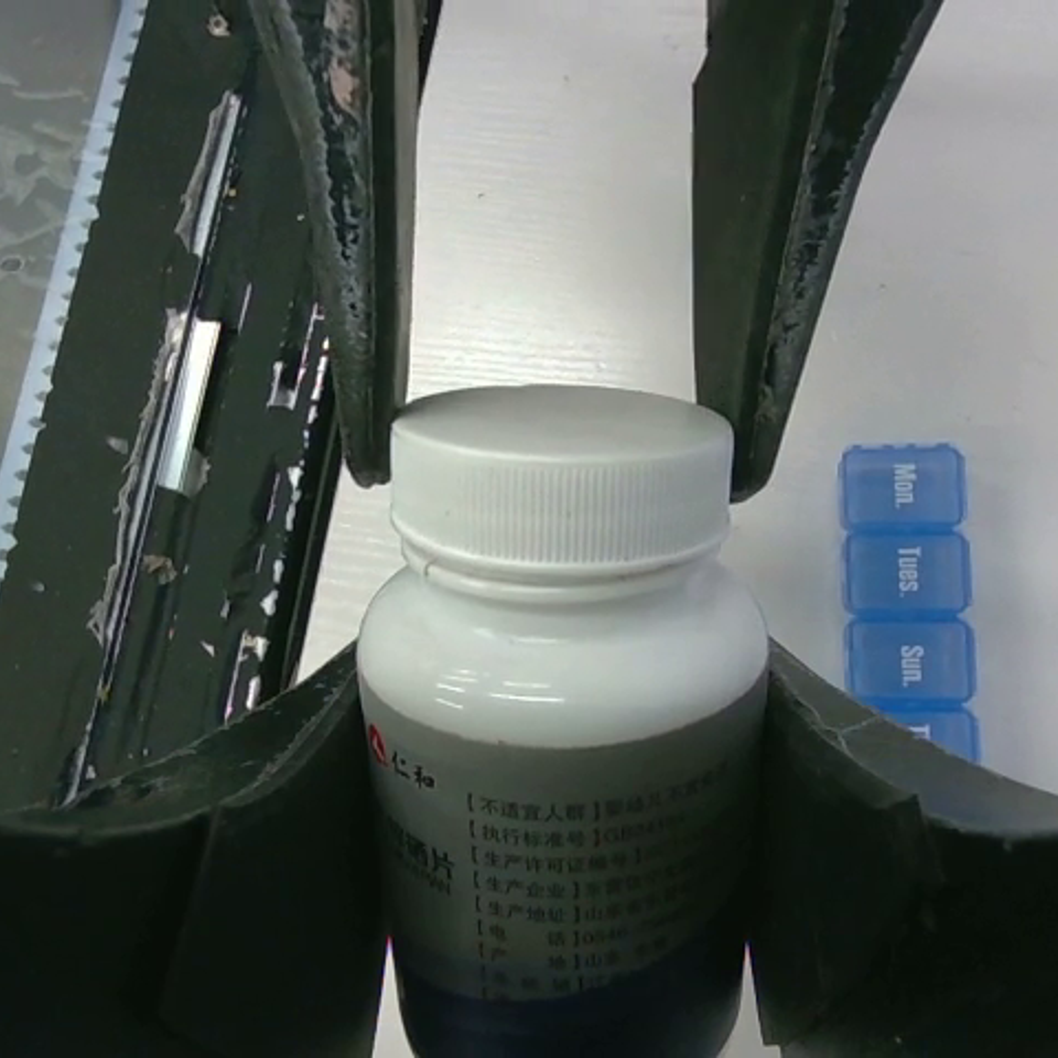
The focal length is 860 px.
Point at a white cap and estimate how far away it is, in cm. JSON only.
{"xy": [519, 479], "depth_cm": 8.1}
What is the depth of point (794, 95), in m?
0.081
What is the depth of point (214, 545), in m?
0.328
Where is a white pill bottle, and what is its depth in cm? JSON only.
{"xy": [563, 651], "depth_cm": 8.4}
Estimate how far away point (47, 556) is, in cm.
33.3
